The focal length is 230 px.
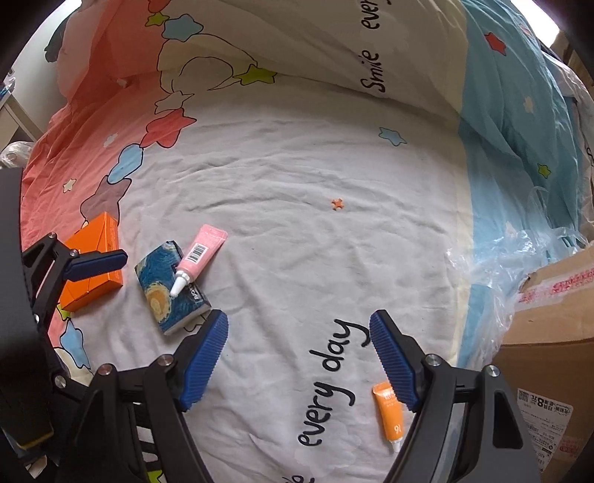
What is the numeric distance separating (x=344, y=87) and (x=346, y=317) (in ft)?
0.946

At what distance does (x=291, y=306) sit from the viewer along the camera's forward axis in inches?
6.85

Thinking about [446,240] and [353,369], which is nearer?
[353,369]

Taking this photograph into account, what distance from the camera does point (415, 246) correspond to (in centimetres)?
19.0

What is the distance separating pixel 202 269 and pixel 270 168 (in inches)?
4.46

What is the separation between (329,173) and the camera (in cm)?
20.8

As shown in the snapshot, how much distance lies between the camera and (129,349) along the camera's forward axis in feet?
0.505

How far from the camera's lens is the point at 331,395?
0.504 ft

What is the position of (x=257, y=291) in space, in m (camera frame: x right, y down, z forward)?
(-0.032, 0.030, 0.176)

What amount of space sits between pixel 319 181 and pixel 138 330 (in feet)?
0.717

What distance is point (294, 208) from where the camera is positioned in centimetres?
19.7

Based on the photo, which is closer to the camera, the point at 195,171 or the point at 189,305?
the point at 189,305

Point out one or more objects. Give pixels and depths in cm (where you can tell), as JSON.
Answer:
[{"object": "orange tube", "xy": [390, 412], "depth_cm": 14.4}, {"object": "orange box", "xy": [94, 285]}, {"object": "cardboard box", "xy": [549, 345]}]

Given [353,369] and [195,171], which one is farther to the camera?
[195,171]

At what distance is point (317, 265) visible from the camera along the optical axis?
18.4cm

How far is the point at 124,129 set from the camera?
0.232m

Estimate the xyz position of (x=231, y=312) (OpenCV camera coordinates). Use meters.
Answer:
(-0.052, 0.046, 0.171)

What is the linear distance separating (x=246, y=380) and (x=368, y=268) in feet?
0.440
